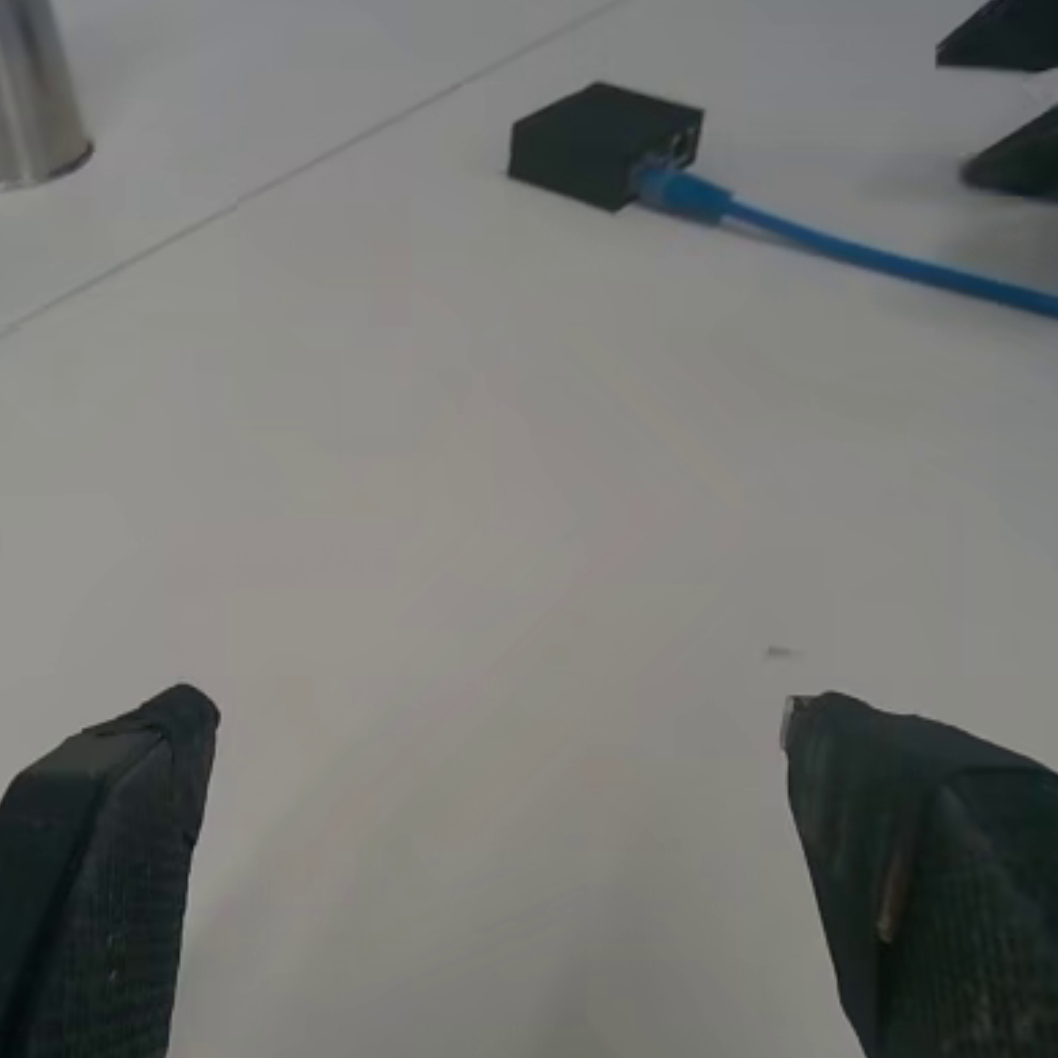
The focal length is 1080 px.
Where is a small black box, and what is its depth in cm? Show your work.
Position in the image: (584, 148)
Edge pixels: (518, 121), (675, 166)
Apparent size = √((675 − 518)² + (166 − 121)²) = 163 px
True size ≈ 5.5 cm
Depth = focal length × true size / apparent size = 1080 × 5.5 / 163 = 36.4 cm
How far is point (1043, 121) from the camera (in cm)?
27.8
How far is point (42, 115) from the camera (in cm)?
36.7
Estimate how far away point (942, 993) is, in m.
0.073
